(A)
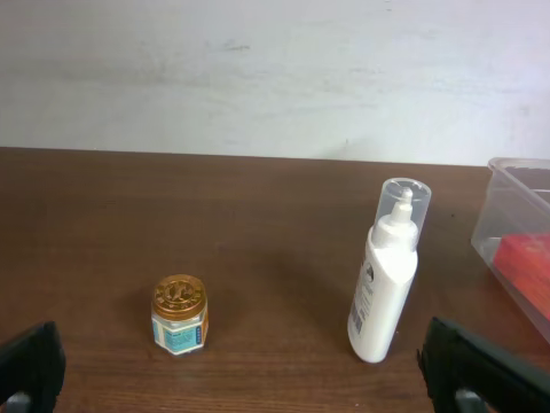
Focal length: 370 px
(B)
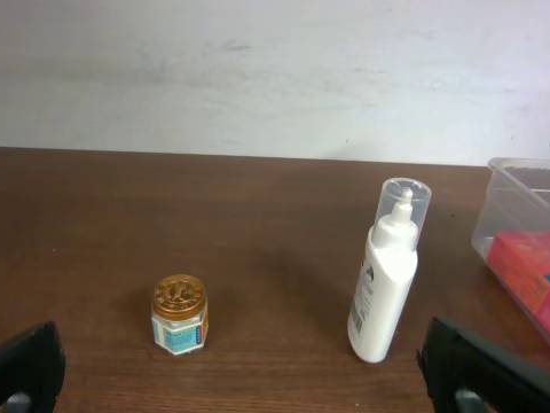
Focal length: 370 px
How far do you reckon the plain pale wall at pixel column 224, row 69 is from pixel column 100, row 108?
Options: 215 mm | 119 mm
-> 215 mm
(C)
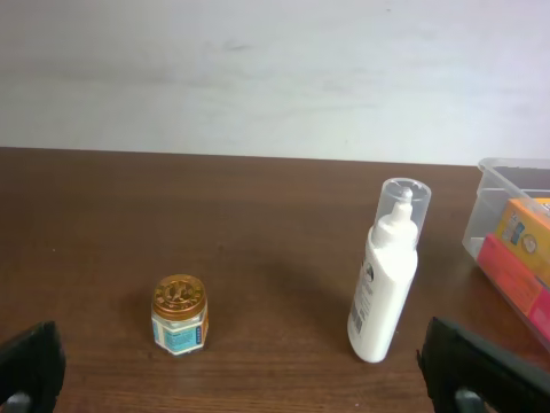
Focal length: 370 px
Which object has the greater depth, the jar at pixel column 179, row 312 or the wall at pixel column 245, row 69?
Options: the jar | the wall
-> the wall
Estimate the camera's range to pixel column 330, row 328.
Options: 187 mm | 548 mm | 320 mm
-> 320 mm
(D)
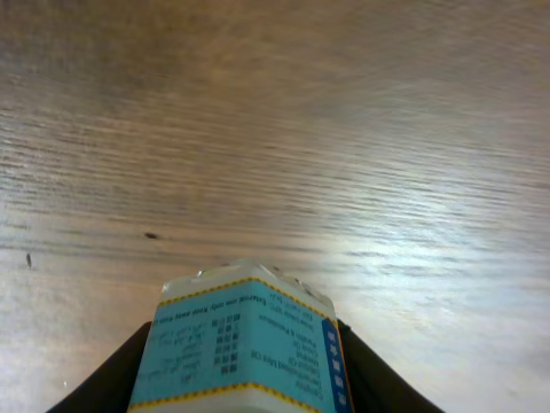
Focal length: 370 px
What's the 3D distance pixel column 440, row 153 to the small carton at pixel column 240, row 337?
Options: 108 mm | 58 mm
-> 108 mm
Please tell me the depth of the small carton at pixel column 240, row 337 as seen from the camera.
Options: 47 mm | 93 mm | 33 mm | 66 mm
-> 66 mm
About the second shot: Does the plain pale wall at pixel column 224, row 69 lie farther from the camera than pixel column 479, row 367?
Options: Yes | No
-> Yes
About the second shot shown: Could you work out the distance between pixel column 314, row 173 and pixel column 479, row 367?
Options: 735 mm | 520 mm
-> 520 mm
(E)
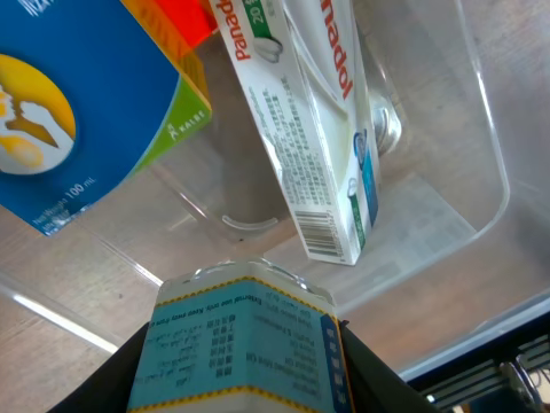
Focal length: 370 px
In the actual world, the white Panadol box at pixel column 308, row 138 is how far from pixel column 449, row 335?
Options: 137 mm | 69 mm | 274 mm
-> 274 mm
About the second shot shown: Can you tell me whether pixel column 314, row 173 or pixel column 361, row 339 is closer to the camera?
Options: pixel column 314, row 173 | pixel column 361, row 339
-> pixel column 361, row 339
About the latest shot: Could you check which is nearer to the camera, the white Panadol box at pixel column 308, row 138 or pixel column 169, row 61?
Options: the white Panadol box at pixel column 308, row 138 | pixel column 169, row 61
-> pixel column 169, row 61
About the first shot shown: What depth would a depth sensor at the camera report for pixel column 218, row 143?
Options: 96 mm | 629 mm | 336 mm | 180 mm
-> 629 mm
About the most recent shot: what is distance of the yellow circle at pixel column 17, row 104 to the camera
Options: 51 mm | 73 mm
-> 73 mm
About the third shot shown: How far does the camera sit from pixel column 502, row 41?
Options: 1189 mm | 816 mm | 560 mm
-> 560 mm
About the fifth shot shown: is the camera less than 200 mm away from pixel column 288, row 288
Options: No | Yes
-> Yes
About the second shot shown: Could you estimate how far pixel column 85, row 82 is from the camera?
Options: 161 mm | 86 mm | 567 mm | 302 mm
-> 567 mm
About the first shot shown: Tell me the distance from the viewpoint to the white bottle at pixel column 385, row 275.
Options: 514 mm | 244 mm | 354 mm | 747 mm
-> 244 mm
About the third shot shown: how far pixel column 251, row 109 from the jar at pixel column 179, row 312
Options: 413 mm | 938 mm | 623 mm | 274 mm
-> 413 mm
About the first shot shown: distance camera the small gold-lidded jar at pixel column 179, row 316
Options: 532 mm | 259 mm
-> 259 mm
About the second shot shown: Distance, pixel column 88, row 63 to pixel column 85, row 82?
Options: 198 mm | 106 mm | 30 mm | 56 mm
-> 30 mm
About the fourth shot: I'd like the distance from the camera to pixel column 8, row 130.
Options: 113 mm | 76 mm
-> 113 mm
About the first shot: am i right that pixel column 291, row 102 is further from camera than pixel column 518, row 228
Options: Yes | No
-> Yes
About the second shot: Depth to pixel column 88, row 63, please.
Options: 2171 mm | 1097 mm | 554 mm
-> 554 mm
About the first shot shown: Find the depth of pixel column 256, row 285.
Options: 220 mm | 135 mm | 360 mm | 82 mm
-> 360 mm
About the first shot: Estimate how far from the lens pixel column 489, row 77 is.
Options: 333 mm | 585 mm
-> 585 mm
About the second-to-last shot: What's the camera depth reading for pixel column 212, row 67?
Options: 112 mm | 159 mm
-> 112 mm
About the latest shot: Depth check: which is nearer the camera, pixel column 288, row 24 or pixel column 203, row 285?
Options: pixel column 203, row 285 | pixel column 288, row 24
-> pixel column 203, row 285
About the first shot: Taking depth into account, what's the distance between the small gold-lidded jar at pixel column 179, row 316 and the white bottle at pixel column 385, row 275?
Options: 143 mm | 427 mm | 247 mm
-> 143 mm
